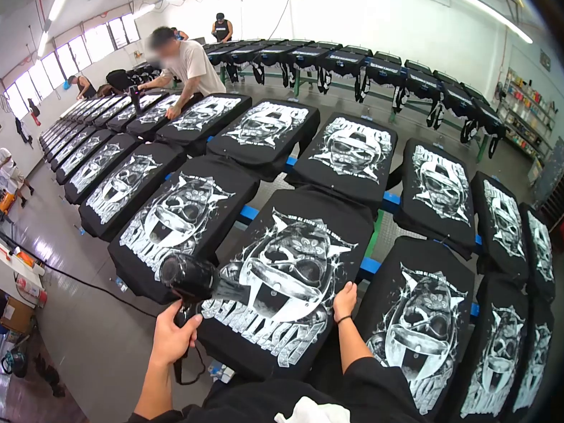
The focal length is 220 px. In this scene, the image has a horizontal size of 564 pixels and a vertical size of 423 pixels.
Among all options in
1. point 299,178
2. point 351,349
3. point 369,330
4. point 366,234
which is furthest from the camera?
point 299,178

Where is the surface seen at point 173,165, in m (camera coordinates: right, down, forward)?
(-0.561, -0.244, 1.032)

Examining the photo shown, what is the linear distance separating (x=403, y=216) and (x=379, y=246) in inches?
32.37

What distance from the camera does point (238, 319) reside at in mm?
583

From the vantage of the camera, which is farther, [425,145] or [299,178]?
[425,145]

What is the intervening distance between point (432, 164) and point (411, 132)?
2.23m

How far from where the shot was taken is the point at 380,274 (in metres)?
0.66

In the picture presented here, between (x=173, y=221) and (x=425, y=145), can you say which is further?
(x=425, y=145)

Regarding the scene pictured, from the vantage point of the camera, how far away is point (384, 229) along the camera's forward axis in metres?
1.75

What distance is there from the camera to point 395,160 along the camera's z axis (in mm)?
2557

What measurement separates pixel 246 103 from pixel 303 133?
1.704ft

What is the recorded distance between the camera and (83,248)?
146.2cm

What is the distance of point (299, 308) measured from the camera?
601mm

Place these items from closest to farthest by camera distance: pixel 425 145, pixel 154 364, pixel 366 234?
pixel 154 364 < pixel 366 234 < pixel 425 145

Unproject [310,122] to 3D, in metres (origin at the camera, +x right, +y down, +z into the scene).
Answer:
(0.180, -0.528, 1.244)

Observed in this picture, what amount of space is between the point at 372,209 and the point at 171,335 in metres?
0.80

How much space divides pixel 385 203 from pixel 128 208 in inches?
45.96

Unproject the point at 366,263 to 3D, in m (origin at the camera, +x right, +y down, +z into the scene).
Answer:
(0.299, 0.179, 0.715)

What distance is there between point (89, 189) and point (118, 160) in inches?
10.96

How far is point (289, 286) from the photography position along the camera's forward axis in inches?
25.21

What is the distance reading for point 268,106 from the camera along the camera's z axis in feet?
4.36

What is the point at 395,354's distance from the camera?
0.48 m

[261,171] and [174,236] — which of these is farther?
[261,171]
